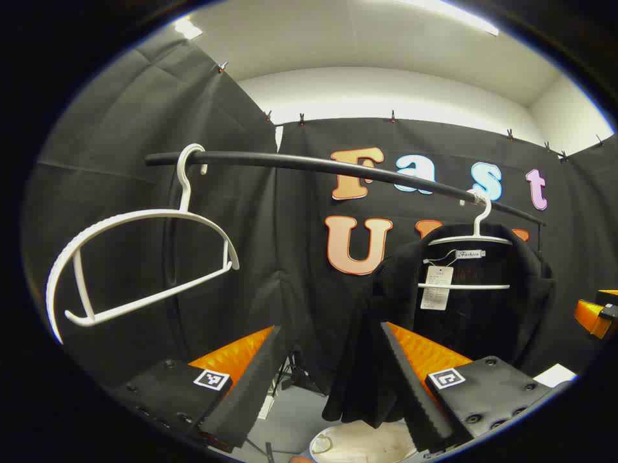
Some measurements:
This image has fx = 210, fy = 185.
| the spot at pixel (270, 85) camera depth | 55.8 inches. |
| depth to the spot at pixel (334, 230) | 43.4 inches. |
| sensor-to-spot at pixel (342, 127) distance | 45.7 inches. |
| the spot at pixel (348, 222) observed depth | 42.0 inches. |
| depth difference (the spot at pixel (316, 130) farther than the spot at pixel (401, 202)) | 10.2 inches. |
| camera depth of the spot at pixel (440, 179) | 35.1 inches. |
